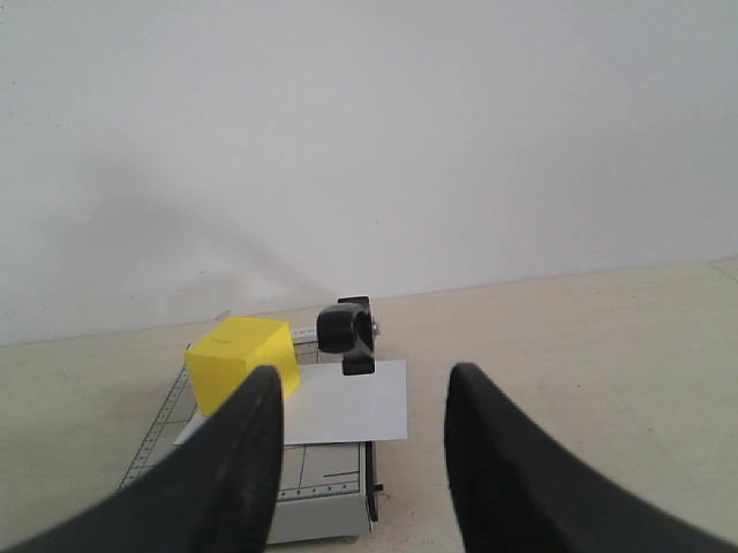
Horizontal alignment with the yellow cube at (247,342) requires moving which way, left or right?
Left.
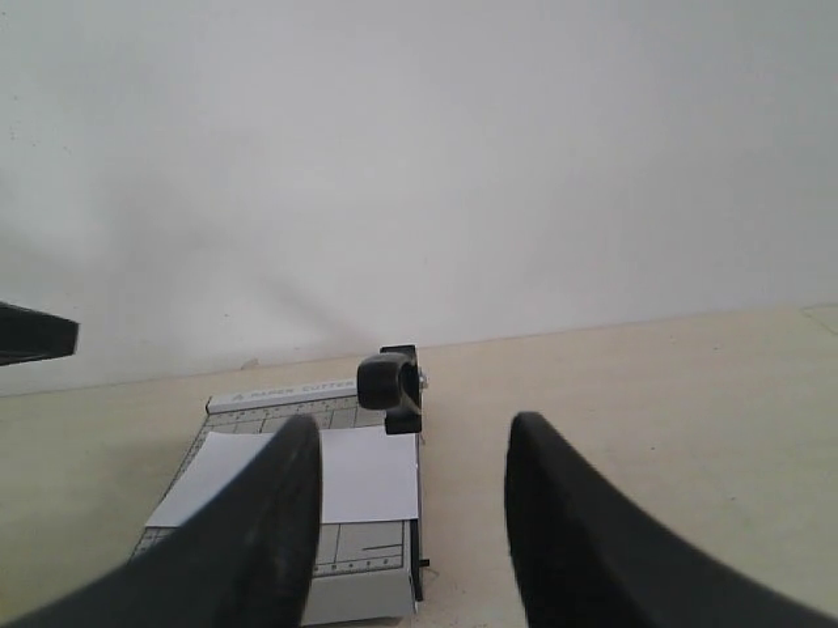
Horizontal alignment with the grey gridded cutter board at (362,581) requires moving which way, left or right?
Left.
